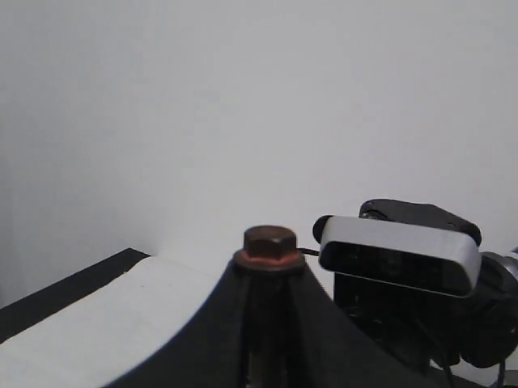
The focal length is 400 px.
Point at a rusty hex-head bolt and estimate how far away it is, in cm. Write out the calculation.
Pixel: (267, 242)
Endpoints: (244, 242), (296, 242)
Span in pixels = 296 − 244 = 52 px
Physical span ≈ 1.4 cm
Depth = focal length × physical span / span in pixels = 400 × 1.4 / 52 = 10.8 cm
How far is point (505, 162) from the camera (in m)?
0.574
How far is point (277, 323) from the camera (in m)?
0.101
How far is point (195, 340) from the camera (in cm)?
7.5
